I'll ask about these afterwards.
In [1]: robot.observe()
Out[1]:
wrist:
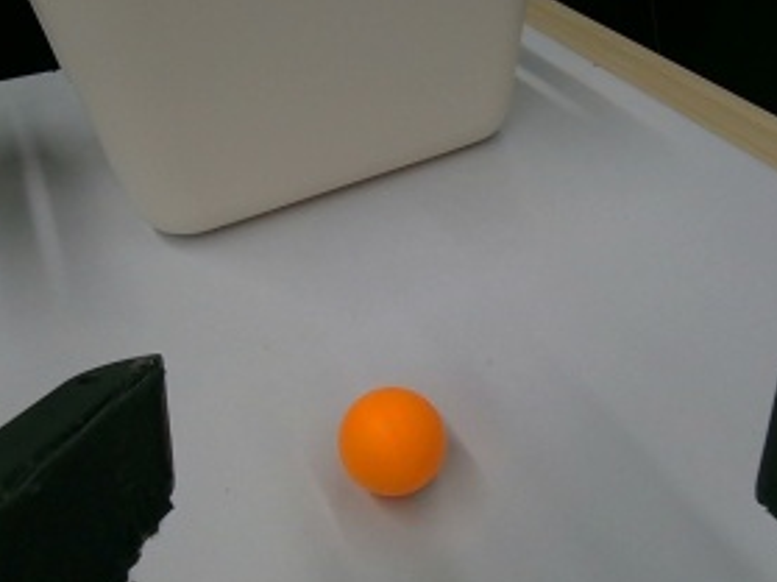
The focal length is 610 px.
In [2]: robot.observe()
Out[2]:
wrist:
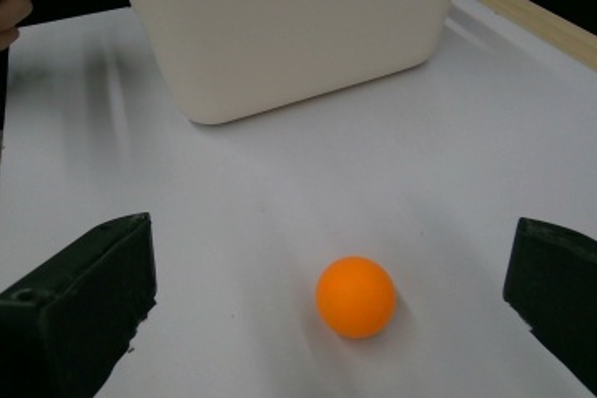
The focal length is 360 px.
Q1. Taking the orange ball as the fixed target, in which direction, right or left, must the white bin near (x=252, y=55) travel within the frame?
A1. Right

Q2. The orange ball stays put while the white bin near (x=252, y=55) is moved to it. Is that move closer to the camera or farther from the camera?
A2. Closer

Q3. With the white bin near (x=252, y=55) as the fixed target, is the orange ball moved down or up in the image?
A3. Up

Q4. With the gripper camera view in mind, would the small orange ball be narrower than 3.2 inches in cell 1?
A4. Yes

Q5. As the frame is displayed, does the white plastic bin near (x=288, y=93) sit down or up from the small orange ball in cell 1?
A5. Up

